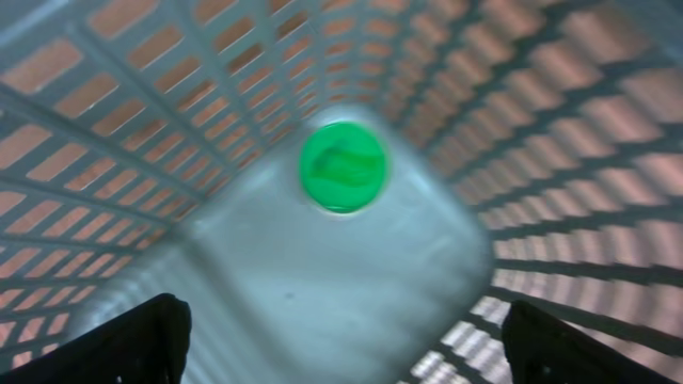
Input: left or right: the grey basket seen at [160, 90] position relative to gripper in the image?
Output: Left
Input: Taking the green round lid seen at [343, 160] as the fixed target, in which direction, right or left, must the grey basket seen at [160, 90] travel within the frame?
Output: Right
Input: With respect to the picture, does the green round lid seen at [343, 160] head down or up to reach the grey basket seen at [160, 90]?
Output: Up
